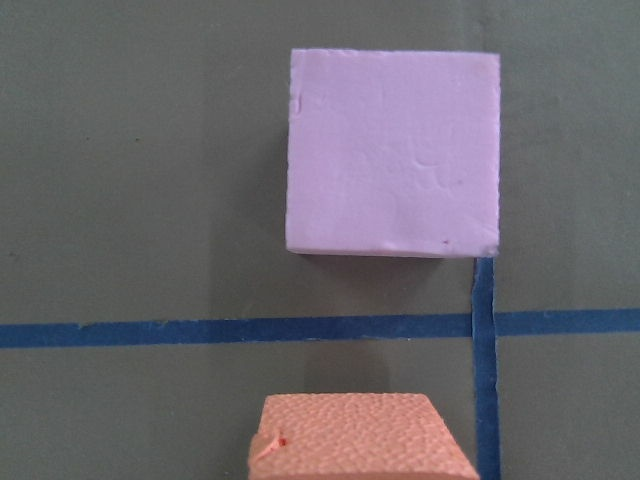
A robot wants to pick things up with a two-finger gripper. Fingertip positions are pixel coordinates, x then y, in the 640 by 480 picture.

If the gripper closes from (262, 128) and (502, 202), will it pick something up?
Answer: Yes

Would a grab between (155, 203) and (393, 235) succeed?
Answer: No

